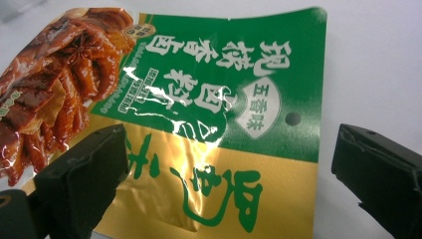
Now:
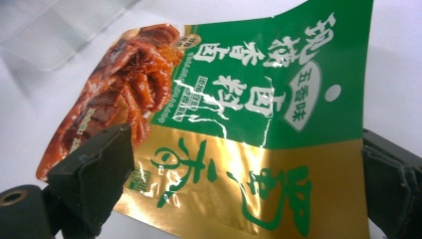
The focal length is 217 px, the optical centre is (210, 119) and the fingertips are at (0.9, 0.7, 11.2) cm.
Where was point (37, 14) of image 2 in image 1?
out of view
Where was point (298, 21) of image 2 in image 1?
[253, 31]
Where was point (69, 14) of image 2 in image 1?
out of view
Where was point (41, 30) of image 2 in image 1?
out of view
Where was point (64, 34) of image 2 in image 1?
out of view
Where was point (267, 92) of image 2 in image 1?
[217, 89]
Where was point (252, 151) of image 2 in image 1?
[198, 147]
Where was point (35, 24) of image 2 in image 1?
out of view
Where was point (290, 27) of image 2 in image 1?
[245, 34]
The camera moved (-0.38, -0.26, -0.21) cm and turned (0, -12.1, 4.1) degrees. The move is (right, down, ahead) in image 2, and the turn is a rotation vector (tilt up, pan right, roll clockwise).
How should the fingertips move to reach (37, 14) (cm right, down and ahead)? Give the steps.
Match in image 1: out of view, so can't triangulate
Depth ≈ 19.6 cm
Right of the camera ≈ -15.8 cm
Down from the camera ≈ -9.5 cm
Offset = (right, down, depth) - fingertips = (-15.8, -9.5, 19.6) - (0.9, 0.7, 11.2) = (-16.7, -10.2, 8.4) cm
Between the fingers? no
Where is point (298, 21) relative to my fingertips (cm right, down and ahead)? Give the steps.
Match in image 1: (253, 31)
Lens distortion: small
Without the rotation = (253, 31) rotated by (0, 12.1, -4.1) degrees = (296, 21)
Parallax in x = 296 - 298 = -2 px, too small to triangulate
Depth ≈ 13.9 cm
Right of the camera = (x - centre x) × depth / focal length = (298 - 210) × 13.9 / 217 = 5.6 cm
Down from the camera = (y - centre y) × depth / focal length = (21 - 119) × 13.9 / 217 = -6.3 cm
Offset = (right, down, depth) - fingertips = (5.6, -6.3, 13.9) - (0.9, 0.7, 11.2) = (4.7, -7.0, 2.7) cm
Between the fingers? no
